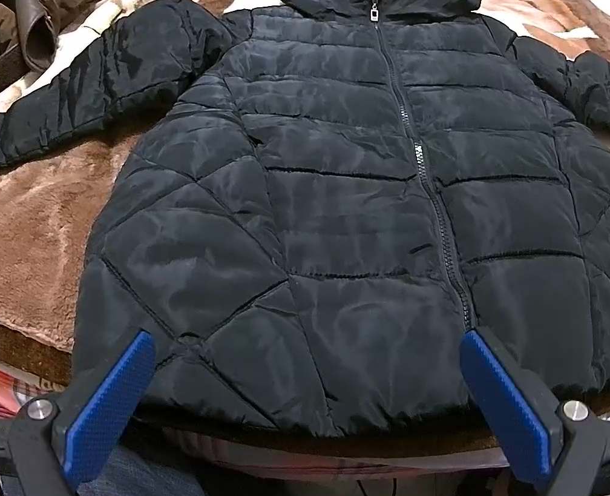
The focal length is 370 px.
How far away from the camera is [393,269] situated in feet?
0.787

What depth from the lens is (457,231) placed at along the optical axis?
0.839ft

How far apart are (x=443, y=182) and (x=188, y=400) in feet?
0.791

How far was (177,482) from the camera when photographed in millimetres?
193

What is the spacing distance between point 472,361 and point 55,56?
647mm

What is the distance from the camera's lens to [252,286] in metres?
0.215

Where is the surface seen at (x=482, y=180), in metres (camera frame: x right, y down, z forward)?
(0.145, -0.053, 0.276)

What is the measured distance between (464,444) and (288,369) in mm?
113

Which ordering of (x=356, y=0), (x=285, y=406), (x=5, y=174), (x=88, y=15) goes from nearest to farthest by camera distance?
(x=285, y=406) → (x=5, y=174) → (x=356, y=0) → (x=88, y=15)

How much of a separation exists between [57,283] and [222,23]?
33.5 centimetres

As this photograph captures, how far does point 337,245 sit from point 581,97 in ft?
1.270

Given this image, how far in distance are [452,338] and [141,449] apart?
0.205 meters

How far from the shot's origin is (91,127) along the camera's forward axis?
33.5 centimetres

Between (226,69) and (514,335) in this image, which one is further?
(226,69)

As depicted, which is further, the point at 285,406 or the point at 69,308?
the point at 69,308

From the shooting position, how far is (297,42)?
15.41 inches

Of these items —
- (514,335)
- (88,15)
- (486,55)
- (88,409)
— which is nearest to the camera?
(88,409)

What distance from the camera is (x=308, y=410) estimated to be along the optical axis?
0.598 ft

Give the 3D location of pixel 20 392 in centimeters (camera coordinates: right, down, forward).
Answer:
(-25.8, 13.7, 24.7)

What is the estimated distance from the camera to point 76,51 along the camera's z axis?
42.5cm

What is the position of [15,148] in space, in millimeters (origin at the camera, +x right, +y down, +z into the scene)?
(-337, -108, 324)

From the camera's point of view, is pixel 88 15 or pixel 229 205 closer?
pixel 229 205

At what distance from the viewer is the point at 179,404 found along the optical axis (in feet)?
0.521
